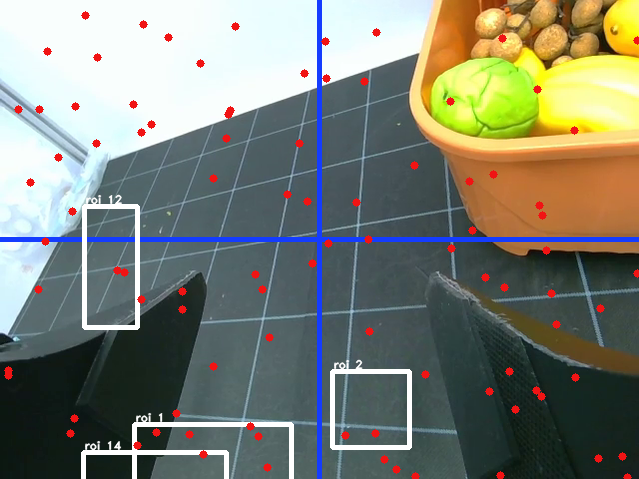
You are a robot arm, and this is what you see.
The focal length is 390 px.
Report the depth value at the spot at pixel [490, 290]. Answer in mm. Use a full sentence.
The camera is separated from the spot at pixel [490, 290] by 350 millimetres.
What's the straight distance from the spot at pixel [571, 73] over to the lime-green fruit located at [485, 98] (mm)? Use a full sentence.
The segment joining the spot at pixel [571, 73] and the lime-green fruit located at [485, 98] has a length of 91 millimetres.
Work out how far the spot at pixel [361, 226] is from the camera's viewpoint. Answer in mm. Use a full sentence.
The range from the camera to the spot at pixel [361, 226] is 454 millimetres.
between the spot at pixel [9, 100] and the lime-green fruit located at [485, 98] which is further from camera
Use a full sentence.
Looking at the spot at pixel [9, 100] and the lime-green fruit located at [485, 98], the one further back is the spot at pixel [9, 100].
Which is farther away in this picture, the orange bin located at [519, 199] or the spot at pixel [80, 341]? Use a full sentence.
Of the orange bin located at [519, 199] and the spot at pixel [80, 341], the one with the larger depth is the orange bin located at [519, 199].
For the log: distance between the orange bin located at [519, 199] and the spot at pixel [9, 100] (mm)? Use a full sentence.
The estimated distance from the spot at pixel [9, 100] to the orange bin located at [519, 199] is 933 millimetres.
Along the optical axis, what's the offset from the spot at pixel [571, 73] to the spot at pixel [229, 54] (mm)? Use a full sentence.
The distance from the camera to the spot at pixel [229, 54] minus the distance to the spot at pixel [571, 73] comes out to 356 millimetres.
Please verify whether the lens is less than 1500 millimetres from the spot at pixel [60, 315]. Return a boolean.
True
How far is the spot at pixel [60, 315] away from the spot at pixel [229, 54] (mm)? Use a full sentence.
Measured in 3D, the distance from the spot at pixel [60, 315] to the spot at pixel [229, 54] is 508 millimetres.
